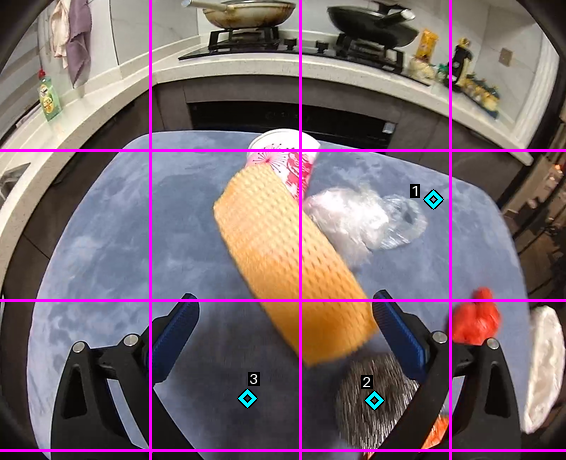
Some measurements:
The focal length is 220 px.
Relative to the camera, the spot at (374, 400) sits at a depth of 94 millimeters.
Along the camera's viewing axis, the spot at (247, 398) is 118 millimeters out.
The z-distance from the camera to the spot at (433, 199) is 245 millimeters.
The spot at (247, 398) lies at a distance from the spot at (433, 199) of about 308 millimeters.
